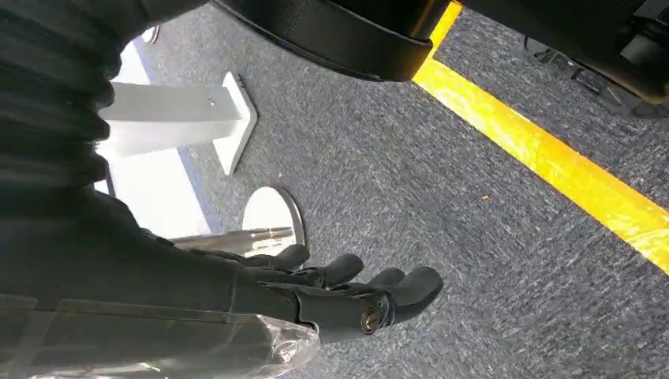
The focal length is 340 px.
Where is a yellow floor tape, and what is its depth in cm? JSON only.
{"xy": [626, 212], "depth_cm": 43.9}
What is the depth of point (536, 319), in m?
0.530
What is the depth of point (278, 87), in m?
0.982
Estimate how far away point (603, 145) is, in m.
0.450
